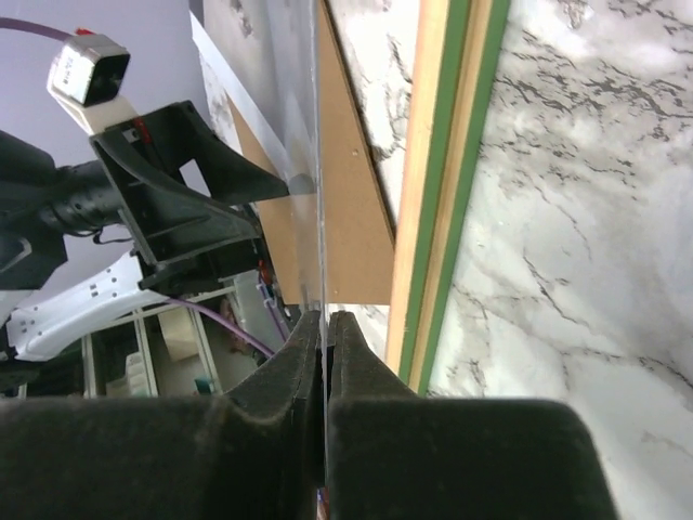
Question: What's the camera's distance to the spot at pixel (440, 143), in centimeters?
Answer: Looks like 15.9 centimeters.

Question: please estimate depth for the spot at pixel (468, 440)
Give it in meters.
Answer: Somewhere near 0.032 meters.

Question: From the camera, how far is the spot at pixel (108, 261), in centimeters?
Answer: Looks like 81.0 centimeters.

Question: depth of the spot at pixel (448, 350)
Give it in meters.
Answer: Around 0.223 meters.

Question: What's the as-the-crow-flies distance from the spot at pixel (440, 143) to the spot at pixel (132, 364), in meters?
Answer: Around 2.928 meters, point to point.

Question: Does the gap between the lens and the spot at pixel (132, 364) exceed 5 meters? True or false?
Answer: false

